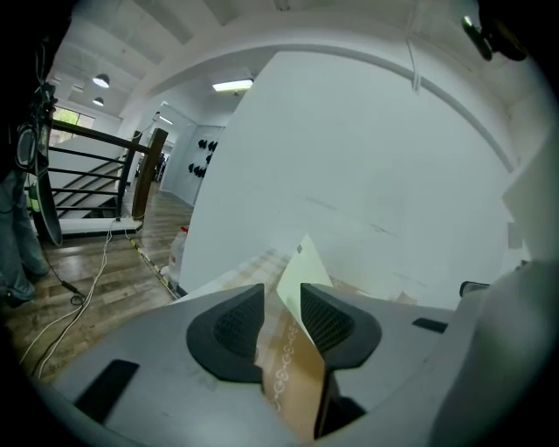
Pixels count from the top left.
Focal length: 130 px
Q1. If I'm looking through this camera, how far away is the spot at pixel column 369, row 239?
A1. around 50.5cm

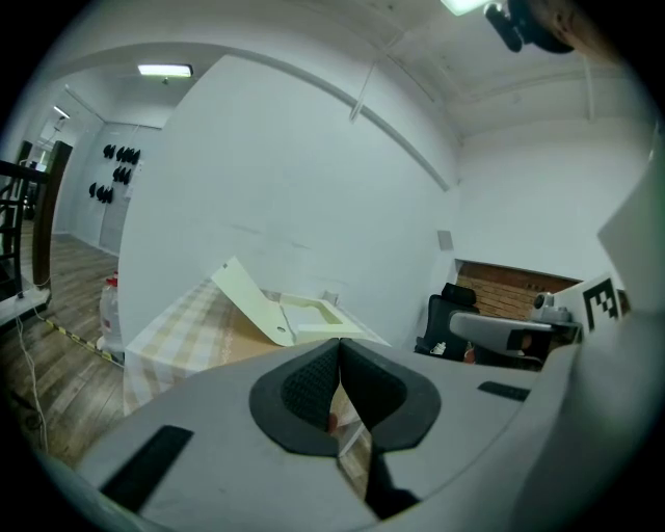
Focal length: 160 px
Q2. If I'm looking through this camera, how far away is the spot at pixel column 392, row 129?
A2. around 95.9cm

